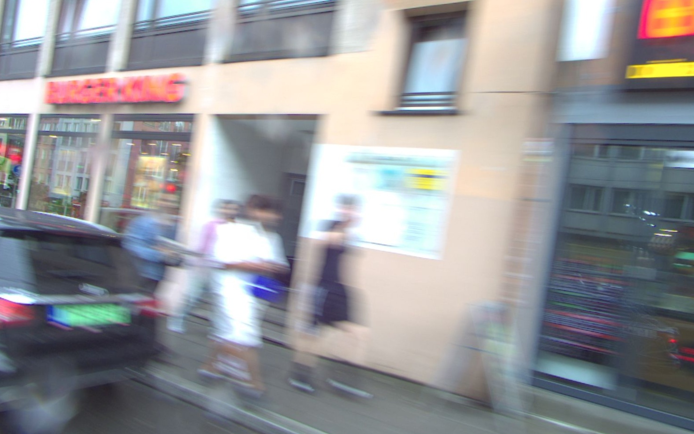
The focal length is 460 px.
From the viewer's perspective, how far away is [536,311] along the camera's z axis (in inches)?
181

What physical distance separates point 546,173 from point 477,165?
66 centimetres

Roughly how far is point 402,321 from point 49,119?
334 inches

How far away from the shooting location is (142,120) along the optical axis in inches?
304

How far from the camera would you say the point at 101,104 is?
822cm

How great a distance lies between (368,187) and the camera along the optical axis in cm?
558

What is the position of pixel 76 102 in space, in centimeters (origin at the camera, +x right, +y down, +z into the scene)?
(-504, -205, 849)

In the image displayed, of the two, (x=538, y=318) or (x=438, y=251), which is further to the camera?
(x=438, y=251)

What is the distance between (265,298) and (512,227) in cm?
260

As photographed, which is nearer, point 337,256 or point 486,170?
point 337,256

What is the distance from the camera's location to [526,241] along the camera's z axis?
14.6 ft

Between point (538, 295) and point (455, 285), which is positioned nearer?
point (538, 295)

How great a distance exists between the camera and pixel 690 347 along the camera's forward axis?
5055 millimetres

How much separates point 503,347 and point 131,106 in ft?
22.6

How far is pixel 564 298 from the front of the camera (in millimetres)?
4521

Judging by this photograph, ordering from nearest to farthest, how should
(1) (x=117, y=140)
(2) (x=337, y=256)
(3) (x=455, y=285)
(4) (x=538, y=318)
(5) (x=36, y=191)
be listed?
1. (2) (x=337, y=256)
2. (4) (x=538, y=318)
3. (3) (x=455, y=285)
4. (1) (x=117, y=140)
5. (5) (x=36, y=191)

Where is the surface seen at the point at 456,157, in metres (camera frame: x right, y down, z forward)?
(1.18, -0.61, 5.11)

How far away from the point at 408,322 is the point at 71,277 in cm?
338

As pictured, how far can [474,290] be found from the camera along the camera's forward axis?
4.87 m

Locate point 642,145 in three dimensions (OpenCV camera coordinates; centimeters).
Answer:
(265, -61, 439)

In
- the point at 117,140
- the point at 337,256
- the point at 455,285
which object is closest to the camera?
the point at 337,256

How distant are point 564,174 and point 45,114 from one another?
9528 mm

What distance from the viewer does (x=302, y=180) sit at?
28.1 ft
